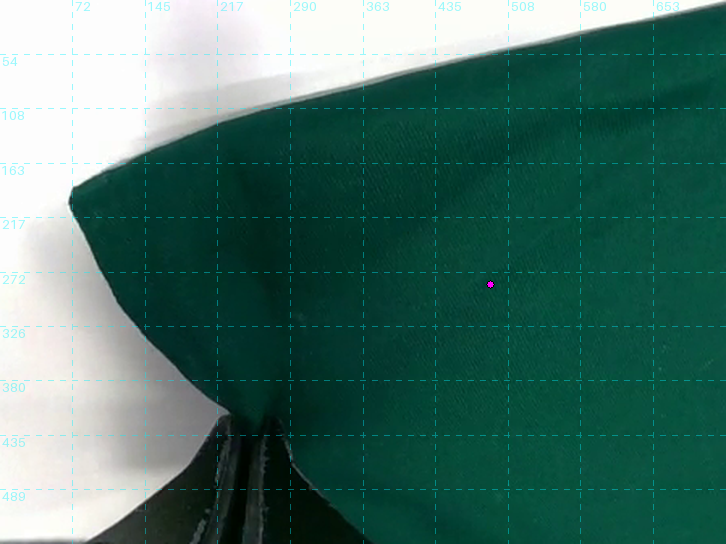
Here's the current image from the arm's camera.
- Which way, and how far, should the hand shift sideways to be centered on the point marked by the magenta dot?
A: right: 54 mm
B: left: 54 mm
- A
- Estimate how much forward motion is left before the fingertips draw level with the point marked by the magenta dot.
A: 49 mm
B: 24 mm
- B
